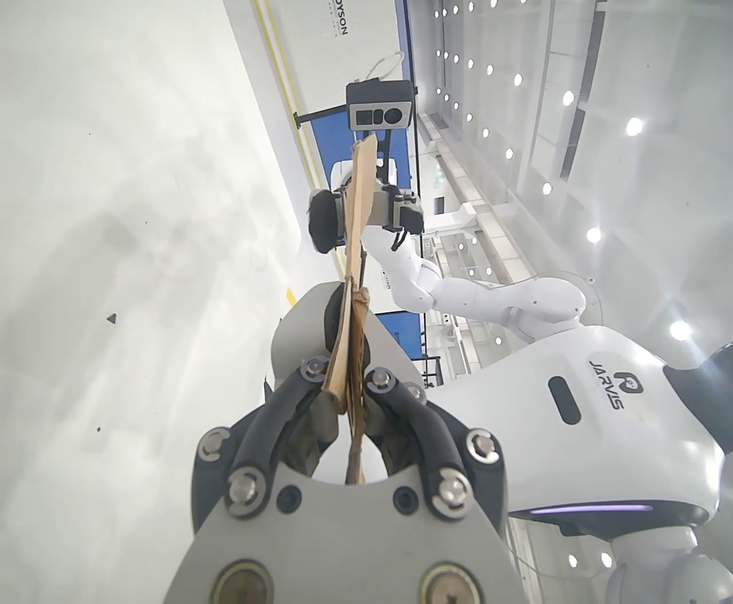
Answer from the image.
- Measured from the camera, is the spot at <217, 182> farther than the spot at <605, 292>?
A. No
B. Yes
- A
- How far do you reckon the spot at <413, 323> is from the spot at <180, 282>?
A. 2.236 meters
B. 3.648 meters
- B
- Please report how much more distance separates the camera from the spot at <599, 209> than from the spot at <62, 398>.
A. 5.626 meters
B. 3.654 meters
C. 13.336 meters
D. 8.662 meters
- B
- Camera-wise, the spot at <413, 323> or the spot at <180, 282>, which is closer?
A. the spot at <180, 282>
B. the spot at <413, 323>
- A
- what is distance of the spot at <73, 508> to the camera
A. 0.240 meters
B. 0.162 meters
C. 0.355 meters
- B
- Determine the distance from the spot at <217, 182> to the spot at <73, 508>.
A. 0.180 meters
B. 0.041 meters
C. 0.086 meters
D. 0.376 meters
- D
